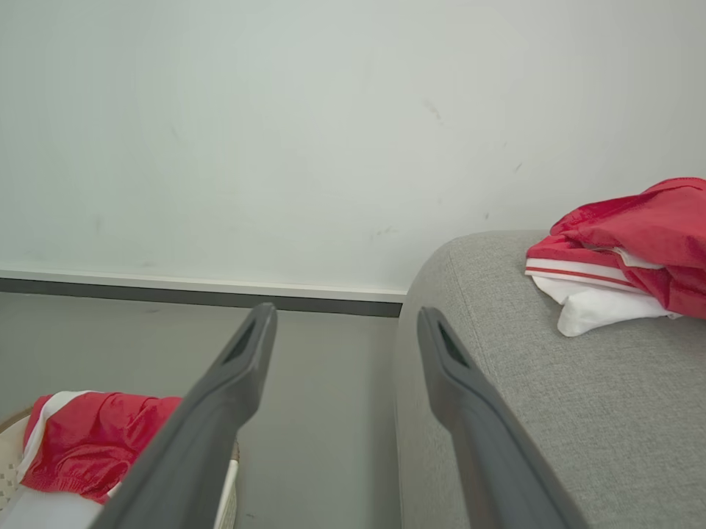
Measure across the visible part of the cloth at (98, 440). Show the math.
Real span ≈ 13.2 cm
Endpoints: (86, 497), (108, 393)
Span in pixels = √((108 − 86)² + (497 − 393)²) = 106 px
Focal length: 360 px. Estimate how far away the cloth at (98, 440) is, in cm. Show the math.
Depth = focal length × real span ÷ span in pixels = 360 × 13.2 ÷ 106 = 44.8 cm
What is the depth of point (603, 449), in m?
0.20
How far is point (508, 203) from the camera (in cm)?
64.7
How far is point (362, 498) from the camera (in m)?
0.50
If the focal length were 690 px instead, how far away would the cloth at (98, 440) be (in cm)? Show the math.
Depth = focal length × real span ÷ span in pixels = 690 × 13.2 ÷ 106 = 85.9 cm
